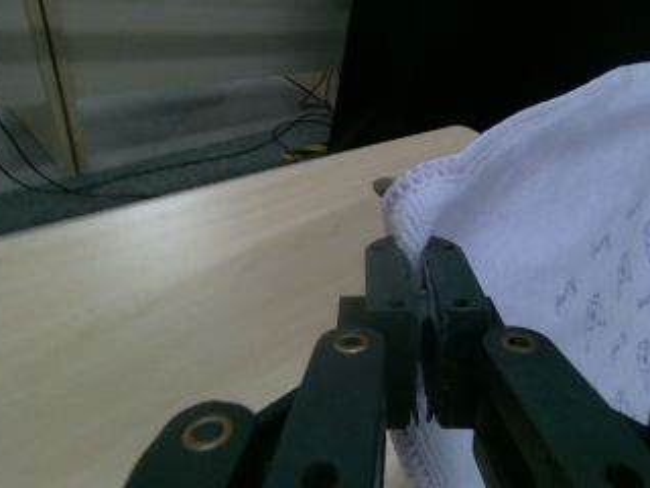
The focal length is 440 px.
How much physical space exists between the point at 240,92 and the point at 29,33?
0.815 meters

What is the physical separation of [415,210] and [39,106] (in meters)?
1.517

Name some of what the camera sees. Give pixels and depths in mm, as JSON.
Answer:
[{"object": "stitched hem", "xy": [415, 208], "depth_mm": 120}]

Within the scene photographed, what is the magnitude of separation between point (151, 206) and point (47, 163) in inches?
49.91

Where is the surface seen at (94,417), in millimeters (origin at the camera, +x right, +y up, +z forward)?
(-128, -97, 258)

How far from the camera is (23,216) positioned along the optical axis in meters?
1.258

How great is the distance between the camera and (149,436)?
255mm

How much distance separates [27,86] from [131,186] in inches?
14.10

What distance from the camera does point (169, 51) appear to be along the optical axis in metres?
1.402

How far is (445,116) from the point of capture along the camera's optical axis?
129.2 cm

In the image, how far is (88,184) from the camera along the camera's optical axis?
1.405m

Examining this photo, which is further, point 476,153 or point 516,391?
point 476,153

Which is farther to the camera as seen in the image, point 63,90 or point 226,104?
point 226,104

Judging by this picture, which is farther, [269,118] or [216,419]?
[269,118]

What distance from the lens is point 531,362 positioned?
0.208 feet

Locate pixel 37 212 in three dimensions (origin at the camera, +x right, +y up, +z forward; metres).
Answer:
(-0.779, 0.086, 1.277)

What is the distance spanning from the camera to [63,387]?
268mm

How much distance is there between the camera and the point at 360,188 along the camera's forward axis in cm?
48.1
